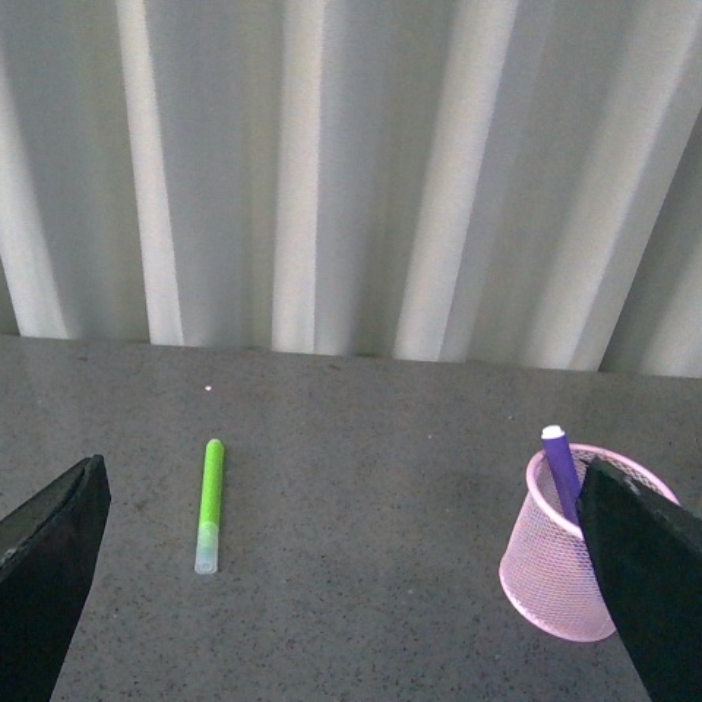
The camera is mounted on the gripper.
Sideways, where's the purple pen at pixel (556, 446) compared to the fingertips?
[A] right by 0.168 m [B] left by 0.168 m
[A] right by 0.168 m
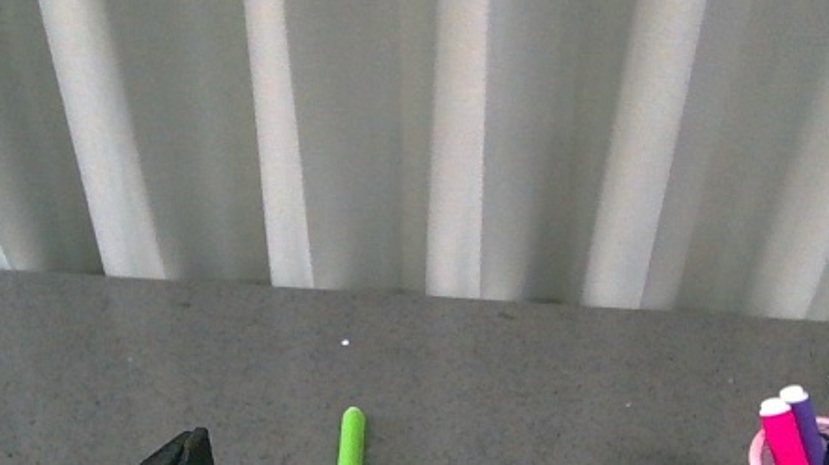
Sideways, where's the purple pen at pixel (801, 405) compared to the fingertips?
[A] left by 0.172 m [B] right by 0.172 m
[B] right by 0.172 m
